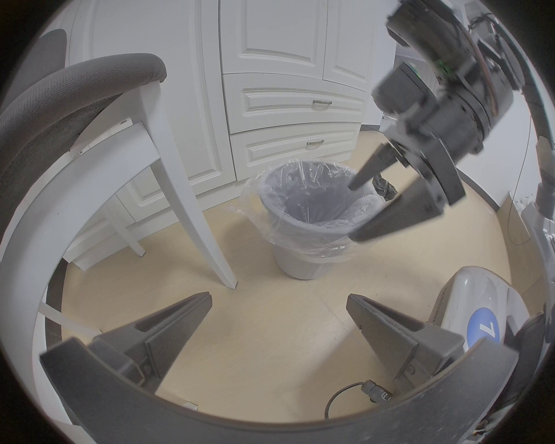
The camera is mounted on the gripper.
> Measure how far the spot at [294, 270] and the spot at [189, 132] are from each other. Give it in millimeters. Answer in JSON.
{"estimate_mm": 475}
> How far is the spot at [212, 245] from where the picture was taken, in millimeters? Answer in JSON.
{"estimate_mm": 234}
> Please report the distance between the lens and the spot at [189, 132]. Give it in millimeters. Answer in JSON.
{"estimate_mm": 351}
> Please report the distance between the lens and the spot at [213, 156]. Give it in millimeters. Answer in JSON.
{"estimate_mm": 444}
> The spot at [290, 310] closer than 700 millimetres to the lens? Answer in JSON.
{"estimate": true}
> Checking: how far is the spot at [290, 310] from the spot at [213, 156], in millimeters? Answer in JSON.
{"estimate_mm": 506}
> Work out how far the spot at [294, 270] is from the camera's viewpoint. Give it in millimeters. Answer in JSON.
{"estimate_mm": 353}
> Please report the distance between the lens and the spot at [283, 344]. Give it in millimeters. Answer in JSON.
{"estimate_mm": 280}
